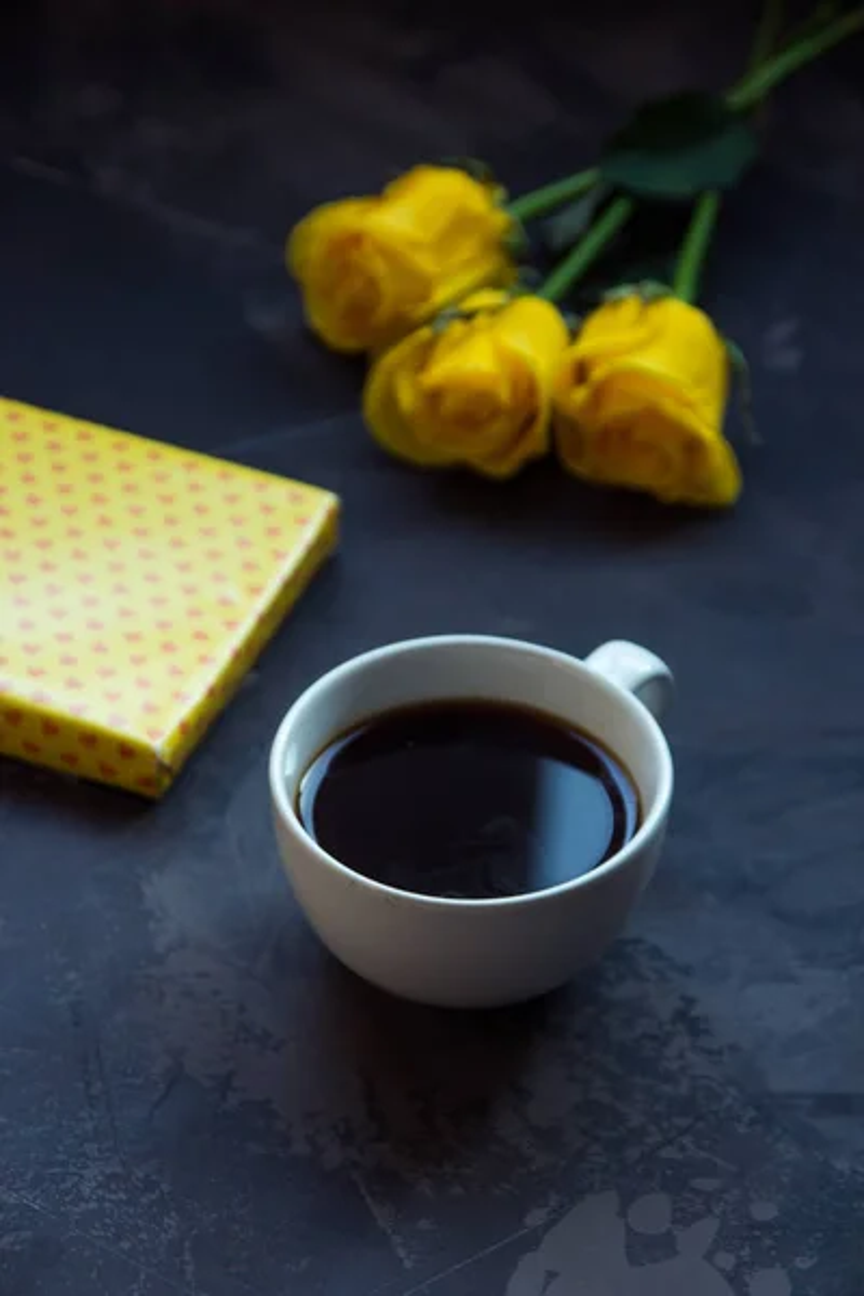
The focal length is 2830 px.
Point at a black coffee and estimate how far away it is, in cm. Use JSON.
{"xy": [467, 802], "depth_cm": 68.3}
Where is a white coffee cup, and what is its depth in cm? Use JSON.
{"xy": [487, 925], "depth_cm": 63.3}
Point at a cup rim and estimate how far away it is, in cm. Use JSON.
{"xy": [493, 644], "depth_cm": 69.6}
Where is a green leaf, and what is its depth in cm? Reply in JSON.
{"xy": [681, 147], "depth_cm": 90.5}
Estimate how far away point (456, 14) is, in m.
1.04
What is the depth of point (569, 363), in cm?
82.0
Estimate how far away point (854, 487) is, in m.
0.84
